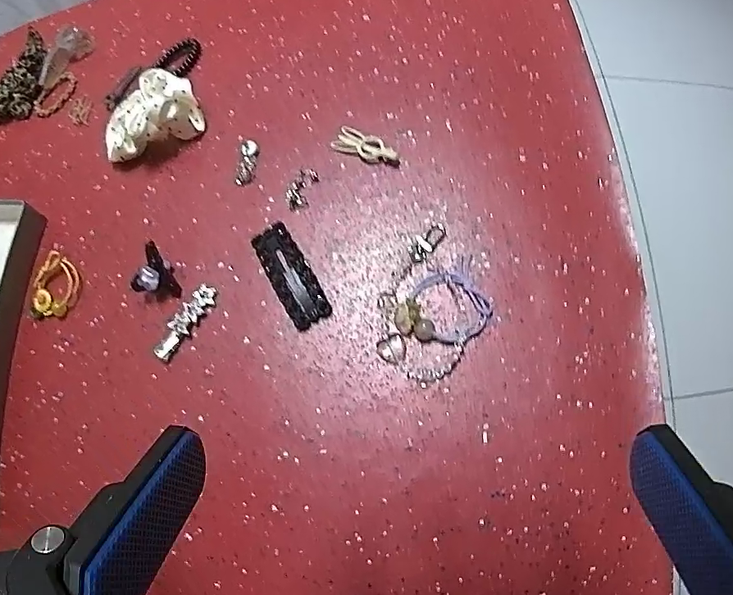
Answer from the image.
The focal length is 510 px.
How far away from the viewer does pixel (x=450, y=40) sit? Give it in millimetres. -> The camera is 396mm from pixel (x=450, y=40).
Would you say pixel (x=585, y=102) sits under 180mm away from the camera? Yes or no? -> no
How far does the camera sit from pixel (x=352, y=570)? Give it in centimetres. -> I'd say 28.7cm.
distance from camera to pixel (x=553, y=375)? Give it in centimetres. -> Approximately 30.6cm.
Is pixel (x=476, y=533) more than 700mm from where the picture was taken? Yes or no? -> no
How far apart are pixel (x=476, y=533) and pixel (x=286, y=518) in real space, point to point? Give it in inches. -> Somewhere around 4.8in.
